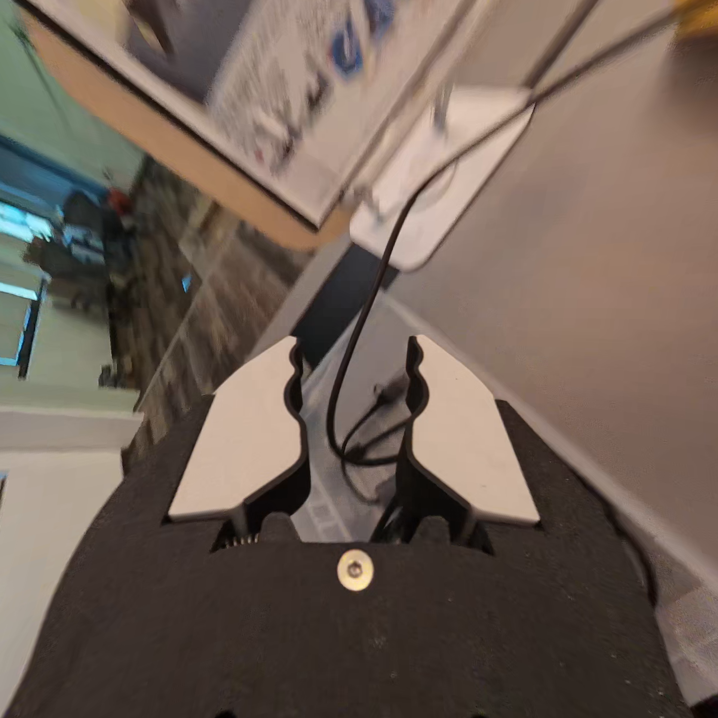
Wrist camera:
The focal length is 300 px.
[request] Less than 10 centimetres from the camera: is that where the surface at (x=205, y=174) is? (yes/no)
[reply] no
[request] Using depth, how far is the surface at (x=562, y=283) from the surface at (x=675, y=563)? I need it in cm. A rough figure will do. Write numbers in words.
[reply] twenty-two centimetres
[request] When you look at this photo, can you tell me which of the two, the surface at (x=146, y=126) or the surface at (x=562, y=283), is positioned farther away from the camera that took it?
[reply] the surface at (x=562, y=283)
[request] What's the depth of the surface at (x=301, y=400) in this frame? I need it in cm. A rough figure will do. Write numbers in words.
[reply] eleven centimetres
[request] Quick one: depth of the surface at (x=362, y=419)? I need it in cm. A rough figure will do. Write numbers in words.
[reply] thirty-six centimetres
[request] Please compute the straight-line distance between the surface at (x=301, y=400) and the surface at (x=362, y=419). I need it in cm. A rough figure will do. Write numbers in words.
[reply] twenty-six centimetres
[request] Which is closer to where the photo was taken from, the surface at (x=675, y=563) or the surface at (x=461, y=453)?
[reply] the surface at (x=461, y=453)
